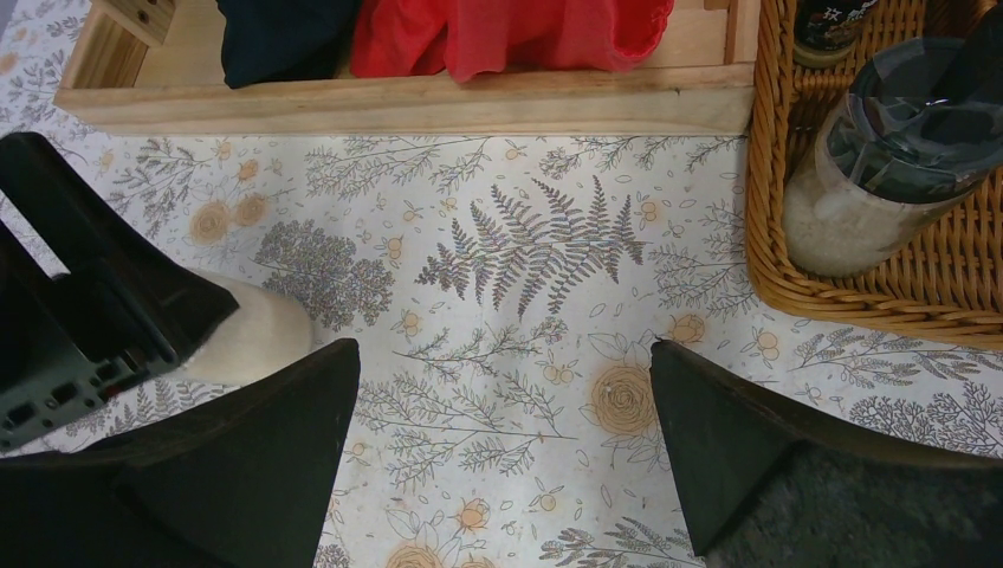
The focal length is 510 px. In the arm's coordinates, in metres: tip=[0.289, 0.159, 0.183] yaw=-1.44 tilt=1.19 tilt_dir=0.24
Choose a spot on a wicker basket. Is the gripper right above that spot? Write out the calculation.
Wicker basket: pixel (942, 275)
Going straight down, the gripper lands at: (583, 399)
Gap right in the picture ≈ 0.197 m
Gap up in the picture ≈ 0.061 m
Picture right, in the arm's axes = (cos(yaw), sin(yaw)) = (cos(-1.44), sin(-1.44)) = (0.130, -0.991)
Picture up, in the arm's axes = (-sin(yaw), cos(yaw)) = (0.991, 0.130)
Move = gap right × picture right + gap up × picture up = 0.197 × (0.130, -0.991) + 0.061 × (0.991, 0.130) = (0.086, -0.187) m
New position = tip + move = (0.289, 0.159) + (0.086, -0.187) = (0.375, -0.028) m
Length of the move = √(0.086² + (-0.187)²) = 0.206 m
Lined up (within 0.02 m)? 0.206 ≥ 0.02, so no
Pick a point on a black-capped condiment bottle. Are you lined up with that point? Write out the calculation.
Black-capped condiment bottle: pixel (838, 26)
Going straight down, the gripper lands at: (583, 399)
Gap right in the picture ≈ 0.157 m
Gap up in the picture ≈ 0.200 m
Picture right, in the arm's axes = (cos(yaw), sin(yaw)) = (cos(-1.44), sin(-1.44)) = (0.130, -0.991)
Picture up, in the arm's axes = (-sin(yaw), cos(yaw)) = (0.991, 0.130)
Move = gap right × picture right + gap up × picture up = 0.157 × (0.130, -0.991) + 0.200 × (0.991, 0.130) = (0.219, -0.130) m
New position = tip + move = (0.289, 0.159) + (0.219, -0.130) = (0.508, 0.029) m
Length of the move = √(0.219² + (-0.130)²) = 0.255 m
Lined up (within 0.02 m)? 0.255 ≥ 0.02, so no
